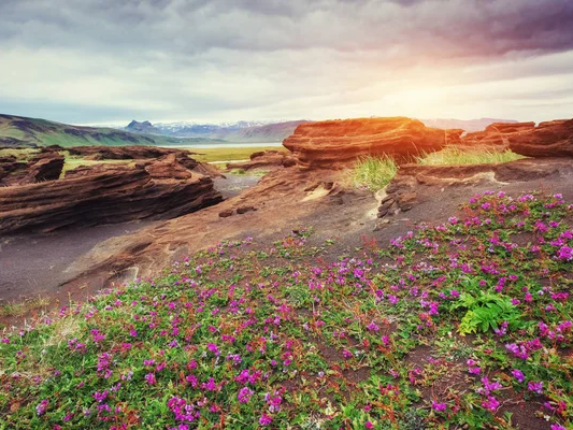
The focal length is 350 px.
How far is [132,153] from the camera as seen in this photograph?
61459 millimetres

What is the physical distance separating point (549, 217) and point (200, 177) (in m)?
20.4

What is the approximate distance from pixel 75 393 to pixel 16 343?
267cm

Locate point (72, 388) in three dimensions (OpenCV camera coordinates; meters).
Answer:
(-3.20, 2.60, 5.23)

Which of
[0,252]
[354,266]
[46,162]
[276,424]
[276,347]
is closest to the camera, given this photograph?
[276,424]

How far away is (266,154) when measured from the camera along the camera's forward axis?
2117 inches

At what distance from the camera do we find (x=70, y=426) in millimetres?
4567

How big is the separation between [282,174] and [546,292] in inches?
762

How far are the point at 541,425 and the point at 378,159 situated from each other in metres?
16.1

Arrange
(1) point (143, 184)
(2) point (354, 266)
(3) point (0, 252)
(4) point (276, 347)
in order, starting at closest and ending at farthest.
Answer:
(4) point (276, 347) → (2) point (354, 266) → (3) point (0, 252) → (1) point (143, 184)

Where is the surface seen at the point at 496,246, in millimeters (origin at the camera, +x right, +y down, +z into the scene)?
(4210, 638, 7117)

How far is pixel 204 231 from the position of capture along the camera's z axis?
1481 cm

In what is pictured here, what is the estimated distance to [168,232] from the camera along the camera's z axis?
51.6 ft

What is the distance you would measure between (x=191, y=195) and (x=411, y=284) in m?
18.7

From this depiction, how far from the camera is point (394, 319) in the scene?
19.2 feet

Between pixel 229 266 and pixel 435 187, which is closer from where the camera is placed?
pixel 229 266

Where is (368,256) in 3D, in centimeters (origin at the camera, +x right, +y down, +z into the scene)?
(203, 103, 880)

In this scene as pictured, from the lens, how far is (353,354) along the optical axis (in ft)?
17.2

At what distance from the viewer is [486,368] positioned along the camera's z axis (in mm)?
4508

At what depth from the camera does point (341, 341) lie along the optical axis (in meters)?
5.65

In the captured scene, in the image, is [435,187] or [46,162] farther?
[46,162]

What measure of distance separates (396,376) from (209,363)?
2807mm
